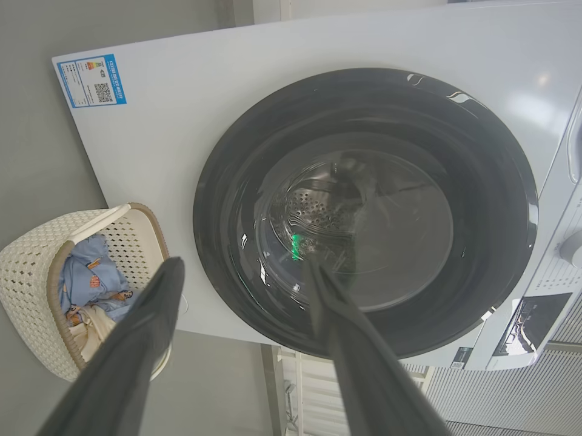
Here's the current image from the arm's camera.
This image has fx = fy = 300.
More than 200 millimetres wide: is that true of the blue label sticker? Nope
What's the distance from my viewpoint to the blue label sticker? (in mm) In this image, the depth of the blue label sticker is roughly 427 millimetres.
